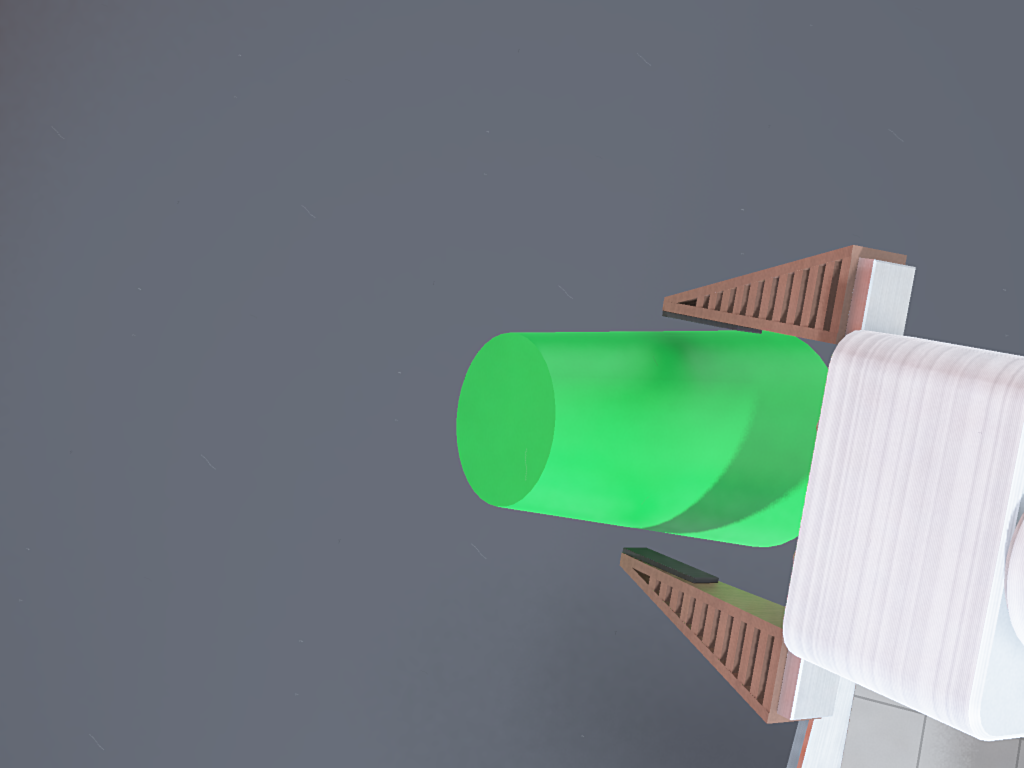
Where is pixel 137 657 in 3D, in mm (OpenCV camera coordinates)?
(-374, 273, 1366)

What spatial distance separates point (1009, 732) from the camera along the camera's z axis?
30.8 centimetres

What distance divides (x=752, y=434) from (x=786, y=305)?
0.054 metres

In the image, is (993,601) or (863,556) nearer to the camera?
(993,601)

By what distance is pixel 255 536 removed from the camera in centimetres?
140.2

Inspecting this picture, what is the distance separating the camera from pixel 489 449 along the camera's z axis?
0.403 meters

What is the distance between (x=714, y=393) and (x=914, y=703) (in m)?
0.120

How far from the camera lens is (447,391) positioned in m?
1.447

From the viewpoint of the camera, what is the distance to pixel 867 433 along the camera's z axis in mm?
329

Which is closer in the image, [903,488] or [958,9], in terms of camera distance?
[903,488]

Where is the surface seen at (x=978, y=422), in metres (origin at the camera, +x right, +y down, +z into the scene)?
(0.103, 0.009, 0.304)

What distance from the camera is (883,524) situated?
0.323 meters

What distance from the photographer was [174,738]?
4.415 ft

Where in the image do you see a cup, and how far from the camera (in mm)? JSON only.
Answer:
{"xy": [646, 429], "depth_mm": 392}

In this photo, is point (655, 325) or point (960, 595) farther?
point (655, 325)

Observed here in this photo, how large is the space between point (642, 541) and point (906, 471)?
109.8cm

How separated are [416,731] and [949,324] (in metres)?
0.709

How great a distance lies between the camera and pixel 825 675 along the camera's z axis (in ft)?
1.187
